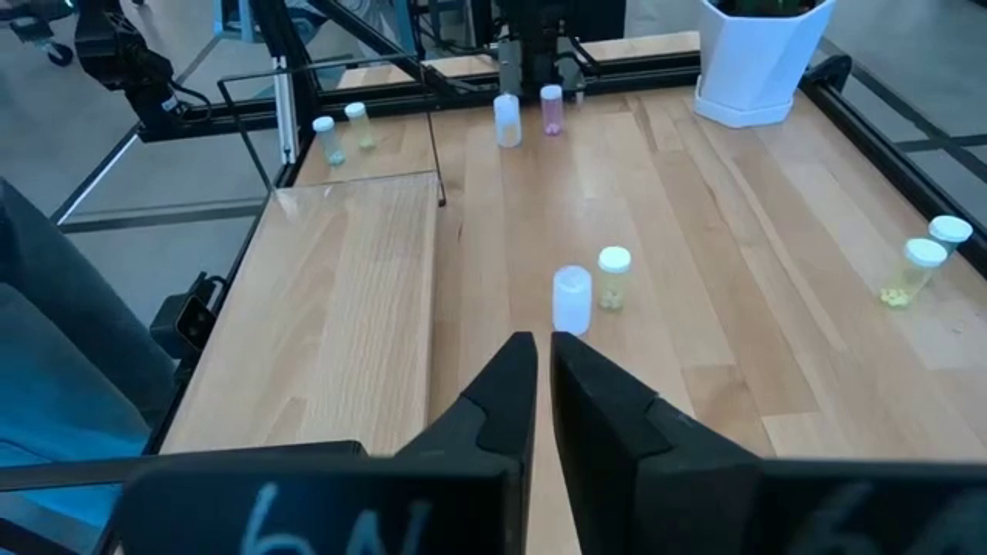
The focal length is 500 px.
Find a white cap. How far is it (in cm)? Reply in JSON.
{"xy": [614, 255], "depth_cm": 43.3}
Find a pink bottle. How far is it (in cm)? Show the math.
Location: (549, 91)
Edges: (551, 85), (551, 134)
Size in the image = 134 − 85 = 49 px
Physical size ≈ 6.6 cm
Depth = focal length × physical size / size in the image = 500 × 6.6 / 49 = 67.3 cm
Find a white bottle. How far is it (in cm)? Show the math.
Location: (574, 279)
Edges: (552, 300), (591, 300)
Size in the image = 591 − 552 = 39 px
Physical size ≈ 3.3 cm
Depth = focal length × physical size / size in the image = 500 × 3.3 / 39 = 42.3 cm
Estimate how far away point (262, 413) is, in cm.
37.7
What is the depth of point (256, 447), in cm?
35.7
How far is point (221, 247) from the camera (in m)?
1.98
